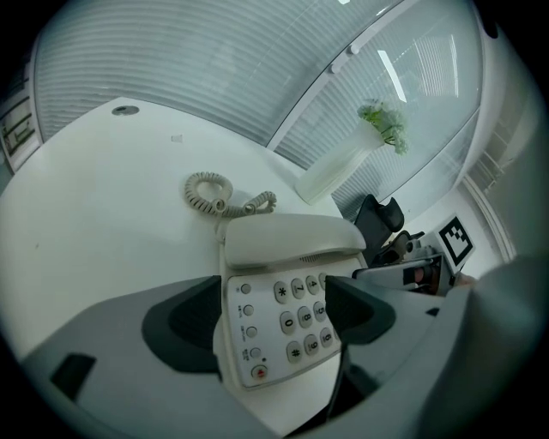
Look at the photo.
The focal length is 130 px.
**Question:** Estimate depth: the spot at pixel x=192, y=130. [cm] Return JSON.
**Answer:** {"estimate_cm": 21.6}

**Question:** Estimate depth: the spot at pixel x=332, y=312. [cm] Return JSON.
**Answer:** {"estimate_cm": 6.8}

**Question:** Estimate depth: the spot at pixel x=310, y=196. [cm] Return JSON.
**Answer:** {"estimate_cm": 31.8}

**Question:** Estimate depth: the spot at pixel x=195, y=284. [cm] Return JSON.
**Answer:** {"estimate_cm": 6.0}

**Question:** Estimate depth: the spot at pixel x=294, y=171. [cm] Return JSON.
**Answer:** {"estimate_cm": 40.2}

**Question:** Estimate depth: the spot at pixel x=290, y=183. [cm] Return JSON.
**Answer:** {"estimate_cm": 34.0}

